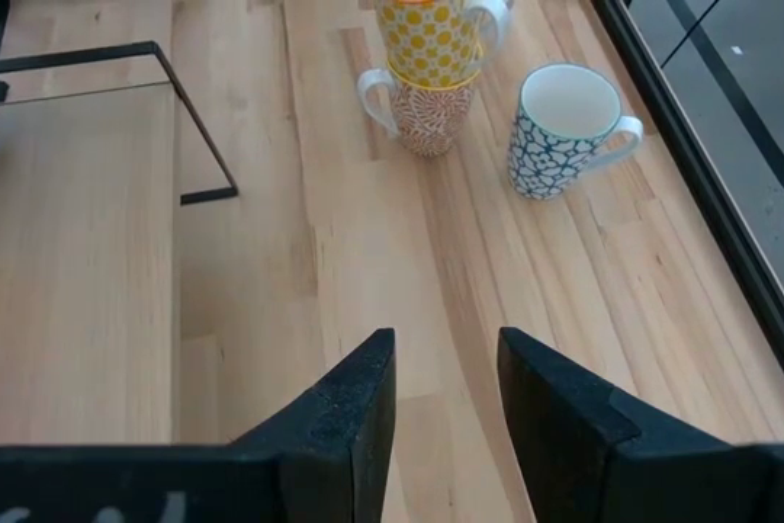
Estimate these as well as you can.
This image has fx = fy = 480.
In the frame, are the gripper jaws left or right of the patterned mug near 566,121? left
Using the yellow dotted mug near 431,29 as the anchor, say whether the patterned mug near 566,121 is right or left of it in the image. right
Should the gripper move up or down in the image if it needs to get closer to the yellow dotted mug near 431,29? up
Will moving the gripper forward by 600 mm undershoot the yellow dotted mug near 431,29 at the fingertips? Yes or no? No
